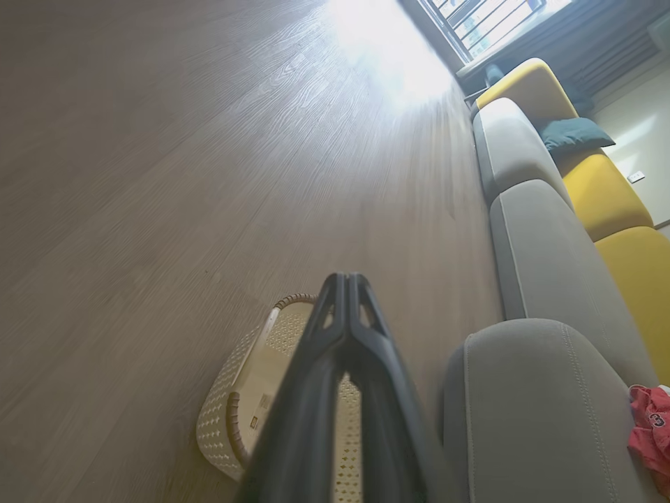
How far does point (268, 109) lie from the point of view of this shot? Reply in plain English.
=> The distance from the camera to point (268, 109) is 0.864 m.
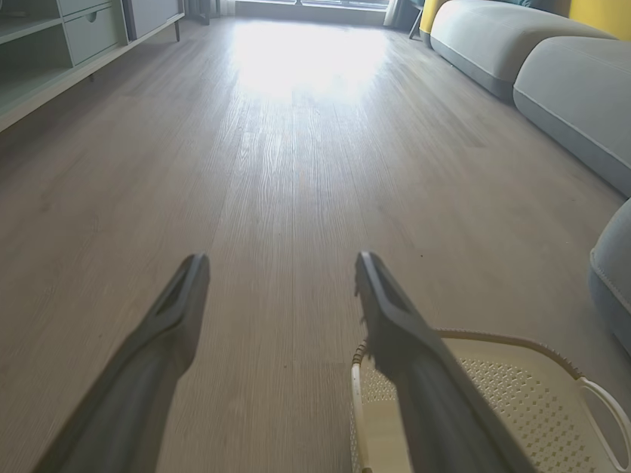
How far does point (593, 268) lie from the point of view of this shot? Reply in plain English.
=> The distance from the camera to point (593, 268) is 0.719 m.
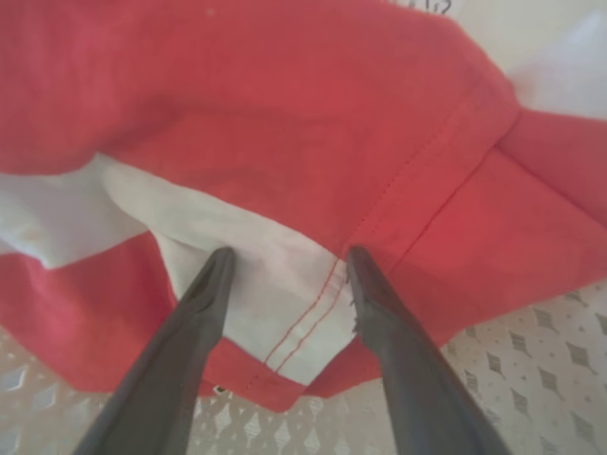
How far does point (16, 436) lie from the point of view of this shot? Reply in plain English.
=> The distance from the camera to point (16, 436) is 0.103 m.
